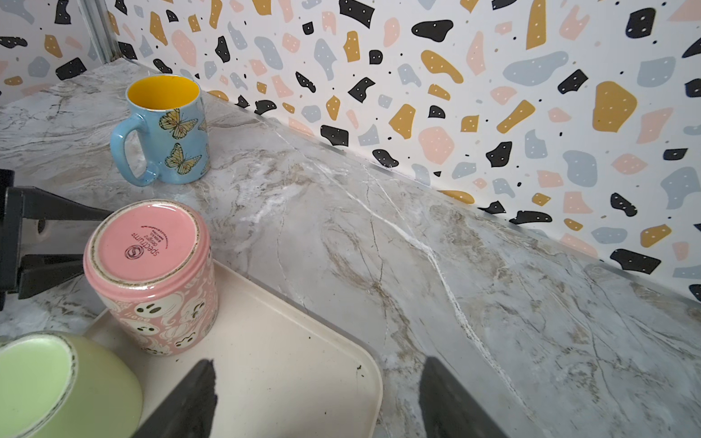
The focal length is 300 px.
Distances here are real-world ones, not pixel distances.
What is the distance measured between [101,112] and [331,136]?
0.395 m

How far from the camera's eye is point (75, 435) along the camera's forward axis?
0.567ft

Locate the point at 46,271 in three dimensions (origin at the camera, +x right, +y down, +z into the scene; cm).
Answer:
(-23.9, 3.8, 21.6)

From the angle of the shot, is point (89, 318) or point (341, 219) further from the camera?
point (341, 219)

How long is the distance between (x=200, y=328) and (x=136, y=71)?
55.0cm

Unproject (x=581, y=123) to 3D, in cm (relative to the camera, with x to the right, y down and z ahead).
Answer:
(29.6, -11.8, 42.1)

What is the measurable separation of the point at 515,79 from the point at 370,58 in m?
0.197

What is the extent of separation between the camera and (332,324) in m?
0.339

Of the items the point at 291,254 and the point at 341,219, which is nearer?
the point at 291,254

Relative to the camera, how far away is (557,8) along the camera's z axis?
35.6 cm

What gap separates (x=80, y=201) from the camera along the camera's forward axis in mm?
355

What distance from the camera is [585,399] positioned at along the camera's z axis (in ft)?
1.177

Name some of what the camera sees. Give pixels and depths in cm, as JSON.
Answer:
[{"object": "blue butterfly mug", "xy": [169, 134], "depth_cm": 34.2}, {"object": "pink ghost-print mug", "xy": [150, 261], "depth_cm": 21.0}]

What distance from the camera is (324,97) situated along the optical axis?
517 millimetres

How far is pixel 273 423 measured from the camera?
270 mm

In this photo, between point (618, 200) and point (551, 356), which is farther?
point (618, 200)

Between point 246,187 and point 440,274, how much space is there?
29.1 centimetres

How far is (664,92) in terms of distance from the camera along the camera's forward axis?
37.6 centimetres
